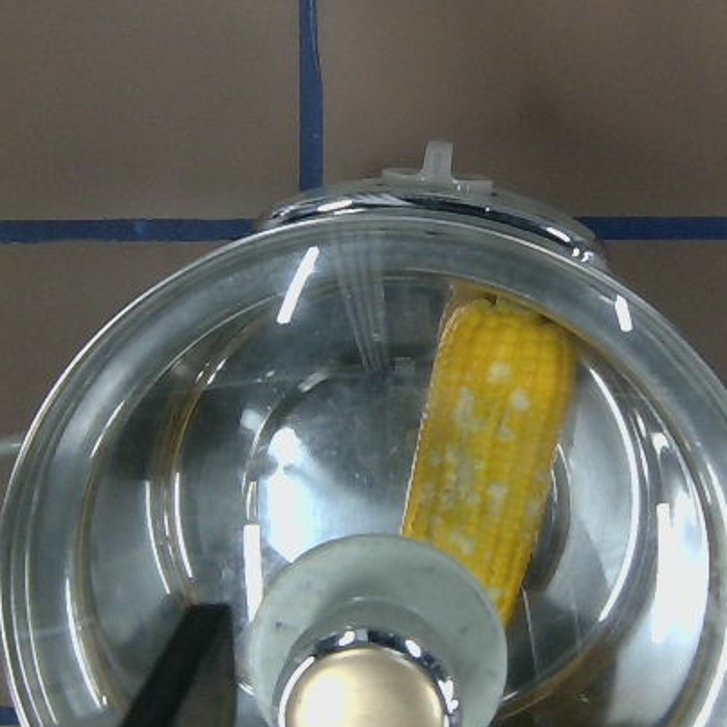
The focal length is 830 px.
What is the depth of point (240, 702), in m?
0.309
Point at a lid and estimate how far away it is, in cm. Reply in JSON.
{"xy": [233, 426], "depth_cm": 34.7}
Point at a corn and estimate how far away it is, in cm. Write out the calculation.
Pixel: (502, 367)
Opposite edges: (418, 440), (548, 471)
Size in the image = sqrt((548 - 418)^2 + (471 - 440)^2) = 134 px
True size: about 4.8 cm
Distance from the camera = focal length * true size / size in the image = 830 * 4.8 / 134 = 29.7 cm
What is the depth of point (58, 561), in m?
0.274
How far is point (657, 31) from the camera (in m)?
0.362
